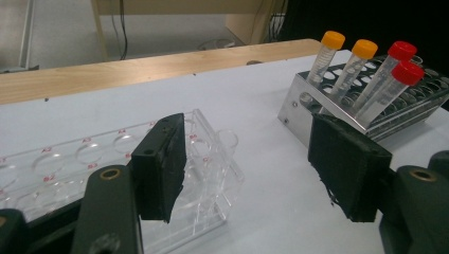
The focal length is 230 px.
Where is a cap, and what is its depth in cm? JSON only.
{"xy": [333, 39], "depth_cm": 23.4}
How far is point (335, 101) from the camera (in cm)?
24.8
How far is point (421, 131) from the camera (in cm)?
36.0
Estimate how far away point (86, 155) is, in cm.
15.7
